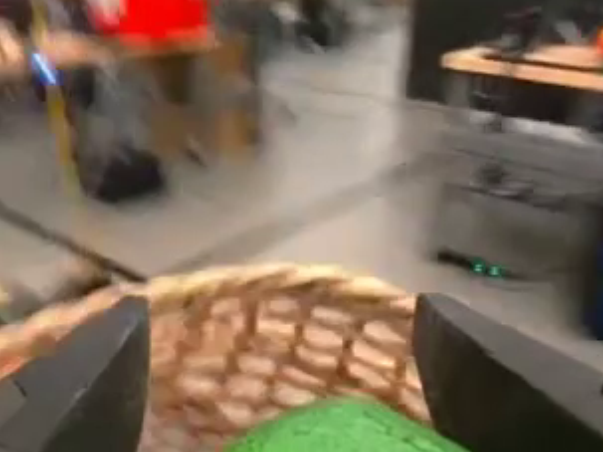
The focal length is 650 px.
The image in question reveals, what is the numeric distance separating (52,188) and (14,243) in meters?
0.575

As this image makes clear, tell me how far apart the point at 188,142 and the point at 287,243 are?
3.148ft

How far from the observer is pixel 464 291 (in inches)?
100.51

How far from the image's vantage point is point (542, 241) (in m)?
2.898

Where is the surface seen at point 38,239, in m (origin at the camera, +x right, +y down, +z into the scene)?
(-1.052, 0.056, 2.493)

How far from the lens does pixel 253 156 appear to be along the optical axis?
365.5 cm

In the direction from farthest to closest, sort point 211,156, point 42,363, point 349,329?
point 211,156 → point 349,329 → point 42,363

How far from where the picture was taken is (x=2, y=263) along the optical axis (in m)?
2.281

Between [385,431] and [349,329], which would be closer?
[385,431]

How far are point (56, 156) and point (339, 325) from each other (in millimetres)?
3379

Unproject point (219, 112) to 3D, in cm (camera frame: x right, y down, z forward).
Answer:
(-43.4, -60.0, 339.2)

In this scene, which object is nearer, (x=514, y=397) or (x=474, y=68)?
(x=514, y=397)

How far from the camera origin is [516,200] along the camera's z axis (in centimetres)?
286.6

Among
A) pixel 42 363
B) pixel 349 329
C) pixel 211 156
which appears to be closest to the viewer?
pixel 42 363

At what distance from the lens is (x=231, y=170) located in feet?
11.244

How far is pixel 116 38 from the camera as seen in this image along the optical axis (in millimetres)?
2611

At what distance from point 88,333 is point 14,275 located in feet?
7.748

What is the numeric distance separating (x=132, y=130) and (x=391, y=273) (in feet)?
4.822

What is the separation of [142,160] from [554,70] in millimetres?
1695

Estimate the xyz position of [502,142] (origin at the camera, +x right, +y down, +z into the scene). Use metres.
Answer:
(0.762, -0.324, 2.602)

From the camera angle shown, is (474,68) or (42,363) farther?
(474,68)

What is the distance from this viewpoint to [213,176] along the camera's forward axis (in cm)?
331.1

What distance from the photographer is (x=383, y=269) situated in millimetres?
2641
